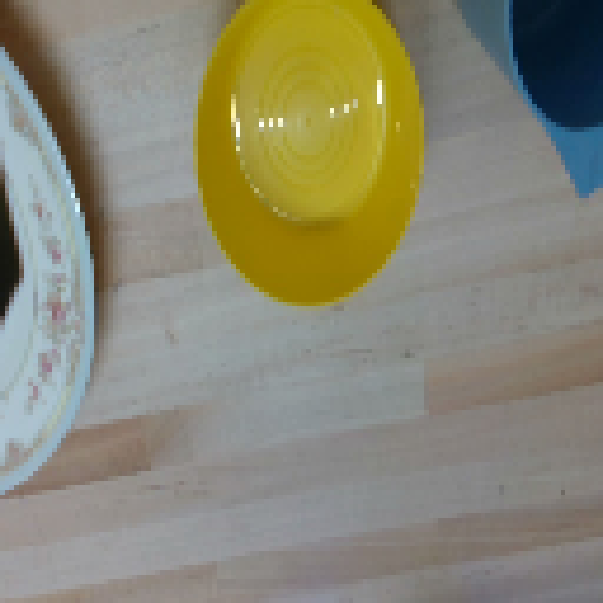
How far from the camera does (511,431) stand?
16.06 inches

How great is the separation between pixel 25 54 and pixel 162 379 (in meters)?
0.167

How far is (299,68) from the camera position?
0.316 metres

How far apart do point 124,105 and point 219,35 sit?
6.1 centimetres

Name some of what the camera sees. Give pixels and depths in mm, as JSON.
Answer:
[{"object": "patterned white plate", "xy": [30, 285], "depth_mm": 359}, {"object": "shallow yellow bowl", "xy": [308, 143], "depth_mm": 330}, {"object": "blue cup", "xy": [562, 68], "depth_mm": 276}]

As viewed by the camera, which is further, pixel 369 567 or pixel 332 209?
pixel 369 567

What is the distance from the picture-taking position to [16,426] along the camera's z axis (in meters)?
0.388

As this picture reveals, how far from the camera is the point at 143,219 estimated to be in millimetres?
348

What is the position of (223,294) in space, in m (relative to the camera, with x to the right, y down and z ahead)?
(-0.050, -0.003, 0.367)

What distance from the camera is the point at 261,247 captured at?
0.328 m

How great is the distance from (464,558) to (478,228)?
0.208 meters

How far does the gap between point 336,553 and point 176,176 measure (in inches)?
9.82

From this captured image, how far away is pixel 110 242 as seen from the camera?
1.160 feet

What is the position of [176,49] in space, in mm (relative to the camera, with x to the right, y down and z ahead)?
(-67, -100, 313)

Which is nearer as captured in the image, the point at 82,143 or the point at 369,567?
the point at 82,143

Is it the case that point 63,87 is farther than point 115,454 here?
No

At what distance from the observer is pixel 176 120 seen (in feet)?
1.072

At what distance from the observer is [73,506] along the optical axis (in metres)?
0.429
